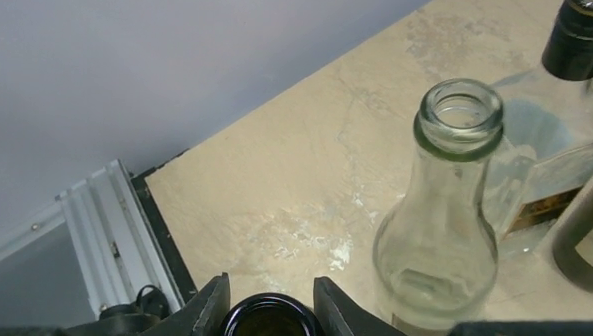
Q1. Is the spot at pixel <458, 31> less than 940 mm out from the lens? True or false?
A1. True

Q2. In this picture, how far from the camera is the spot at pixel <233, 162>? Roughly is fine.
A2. 540 mm

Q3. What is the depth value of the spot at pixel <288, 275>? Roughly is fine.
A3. 450 mm

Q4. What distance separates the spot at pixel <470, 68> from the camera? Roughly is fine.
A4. 542 mm

